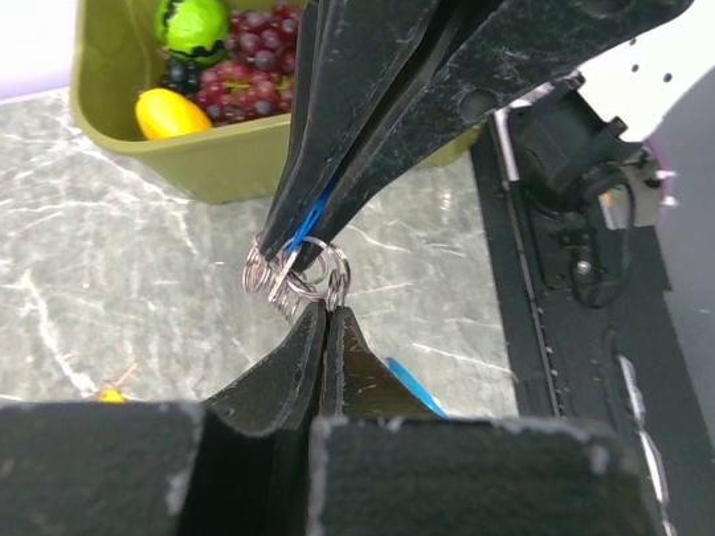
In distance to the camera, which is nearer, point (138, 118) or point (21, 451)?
point (21, 451)

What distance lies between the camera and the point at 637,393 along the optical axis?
459mm

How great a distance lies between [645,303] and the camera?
479 millimetres

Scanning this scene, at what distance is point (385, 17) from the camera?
0.094 m

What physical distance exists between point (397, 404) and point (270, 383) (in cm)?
2.3

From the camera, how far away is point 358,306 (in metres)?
0.519

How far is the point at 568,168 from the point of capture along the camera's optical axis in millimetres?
395

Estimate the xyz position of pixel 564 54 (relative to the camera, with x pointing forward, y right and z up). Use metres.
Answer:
(0.090, 0.037, 0.038)

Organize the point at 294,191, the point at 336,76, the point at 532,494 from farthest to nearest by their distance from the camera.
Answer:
the point at 294,191, the point at 336,76, the point at 532,494

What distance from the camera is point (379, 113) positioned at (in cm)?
11.7

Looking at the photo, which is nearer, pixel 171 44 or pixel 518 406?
pixel 518 406

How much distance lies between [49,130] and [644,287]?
69.8cm

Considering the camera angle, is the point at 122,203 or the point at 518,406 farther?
the point at 122,203

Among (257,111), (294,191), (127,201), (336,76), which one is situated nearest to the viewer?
(336,76)

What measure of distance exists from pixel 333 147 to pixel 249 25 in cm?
47.6

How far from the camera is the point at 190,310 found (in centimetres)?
54.1

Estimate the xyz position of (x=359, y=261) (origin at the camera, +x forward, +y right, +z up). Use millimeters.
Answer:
(533, 2, 7)

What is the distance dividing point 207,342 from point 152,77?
299mm

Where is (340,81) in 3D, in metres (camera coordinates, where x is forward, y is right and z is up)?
(0.107, -0.003, 0.039)

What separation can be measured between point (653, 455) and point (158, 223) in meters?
0.537

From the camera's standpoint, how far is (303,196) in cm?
13.3

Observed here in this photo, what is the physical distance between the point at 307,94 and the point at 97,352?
19.31 inches

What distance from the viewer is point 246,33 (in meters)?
0.521
